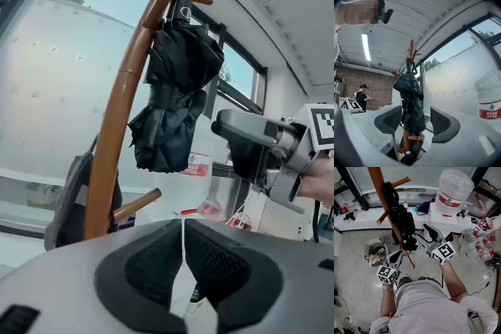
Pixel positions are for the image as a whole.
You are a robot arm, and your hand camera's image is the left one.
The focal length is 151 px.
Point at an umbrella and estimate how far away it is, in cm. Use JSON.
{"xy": [172, 101], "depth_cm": 18.3}
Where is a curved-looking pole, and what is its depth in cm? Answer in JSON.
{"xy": [116, 141], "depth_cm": 17.3}
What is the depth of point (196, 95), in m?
0.197
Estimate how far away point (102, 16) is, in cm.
83.8
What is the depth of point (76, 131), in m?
0.847
